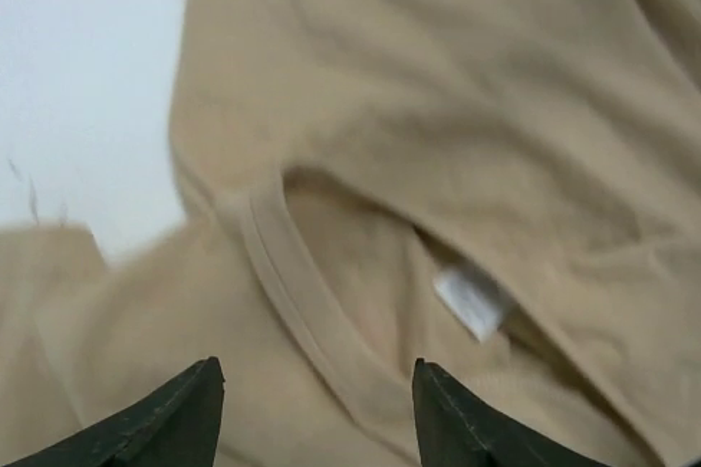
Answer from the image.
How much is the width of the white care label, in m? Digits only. 0.023
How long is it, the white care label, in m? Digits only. 0.033
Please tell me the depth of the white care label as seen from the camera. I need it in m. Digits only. 0.247
